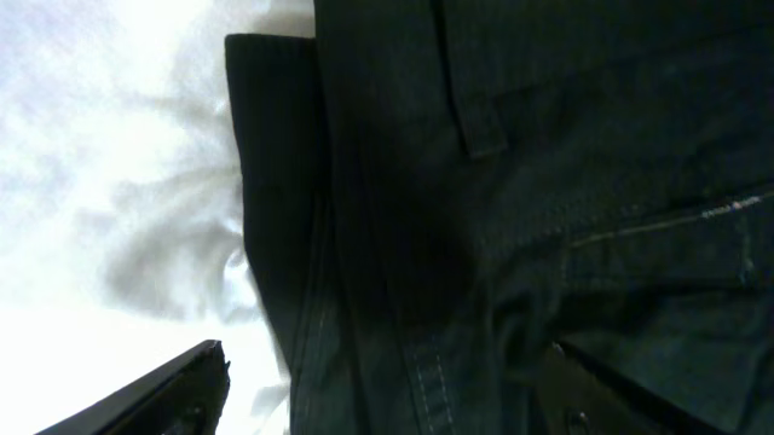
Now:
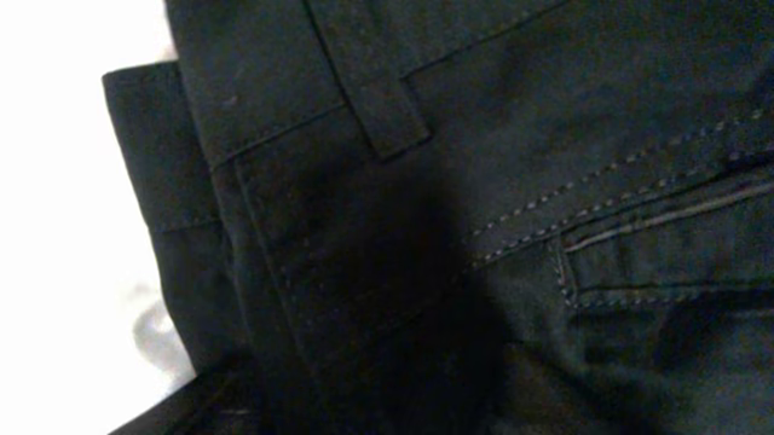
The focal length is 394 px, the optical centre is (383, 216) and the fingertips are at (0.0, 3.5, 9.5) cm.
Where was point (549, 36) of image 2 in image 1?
[589, 93]
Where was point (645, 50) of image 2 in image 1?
[647, 117]
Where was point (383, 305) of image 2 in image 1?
[454, 268]
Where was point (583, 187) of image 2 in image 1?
[590, 203]
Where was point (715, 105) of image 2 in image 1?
[673, 161]
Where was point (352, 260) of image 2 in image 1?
[441, 235]
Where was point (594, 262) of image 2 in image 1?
[587, 257]
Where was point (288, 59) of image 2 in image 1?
[416, 68]
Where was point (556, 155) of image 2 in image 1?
[581, 177]
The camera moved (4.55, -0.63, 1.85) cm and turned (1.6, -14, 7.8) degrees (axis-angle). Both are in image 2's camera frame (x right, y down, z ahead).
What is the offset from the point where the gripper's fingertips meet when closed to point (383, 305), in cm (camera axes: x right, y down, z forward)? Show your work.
In image 1: (454, 268)
Lens distortion: small
With the camera's turn undone = (454, 268) rotated by (-1.6, 14, -7.8) degrees = (568, 266)
Parallax in x = 568 - 383 = 185 px
Pixels from centre = 568 - 383 = 185 px
Depth = (focal length * move right - pixels from centre * move ahead) / parallax = (394 * 4.55 - 185 * 1.85) / 185 = (1792.7 - 342.25) / 185 = 1450.45 / 185 = 7.8 cm
Right of the camera = (x - centre x) * depth / focal length = (383 - 383) * 7.8 / 394 = 0.0 cm
Down from the camera = (y - centre y) * depth / focal length = (305 - 216) * 7.8 / 394 = 1.8 cm
From the fingertips = (right, down, depth) - fingertips = (0.0, 1.8, 7.8) - (0.0, 3.5, 9.5) = (0.0, -1.7, -1.7) cm
Is that point where the fingertips would close? no
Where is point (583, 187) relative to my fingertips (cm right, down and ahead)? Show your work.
In image 1: (590, 203)
Lens distortion: small
With the camera's turn undone = (590, 203) rotated by (-1.6, 14, -7.8) degrees = (729, 172)
Parallax in x = 729 - 583 = 146 px
Pixels from centre = 729 - 383 = 346 px
Depth = (focal length * move right - pixels from centre * move ahead) / parallax = (394 * 4.55 - 346 * 1.85) / 146 = (1792.7 - 640.1) / 146 = 1152.6 / 146 = 7.9 cm
Right of the camera = (x - centre x) * depth / focal length = (583 - 383) * 7.9 / 394 = 4.0 cm
Down from the camera = (y - centre y) * depth / focal length = (187 - 216) * 7.9 / 394 = -0.6 cm
From the fingertips = (right, down, depth) - fingertips = (4.0, -0.6, 7.9) - (0.0, 3.5, 9.5) = (4.0, -4.1, -1.6) cm
Is that point where the fingertips would close? no
